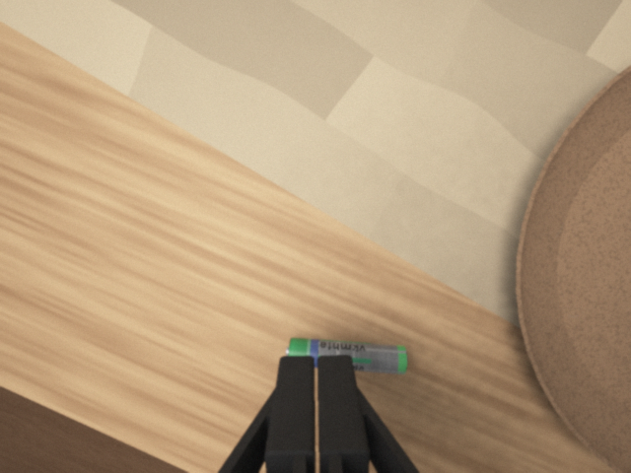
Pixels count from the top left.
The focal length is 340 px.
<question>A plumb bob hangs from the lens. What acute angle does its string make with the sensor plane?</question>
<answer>approx. 86°</answer>
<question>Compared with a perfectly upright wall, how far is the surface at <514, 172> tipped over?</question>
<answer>approx. 90°</answer>
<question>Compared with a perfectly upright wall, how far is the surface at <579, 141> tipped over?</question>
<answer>approx. 60°</answer>
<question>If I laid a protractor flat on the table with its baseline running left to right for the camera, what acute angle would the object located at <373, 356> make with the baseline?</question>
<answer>approx. 3°</answer>
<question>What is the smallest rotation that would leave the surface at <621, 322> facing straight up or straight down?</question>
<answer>approx. 0°</answer>
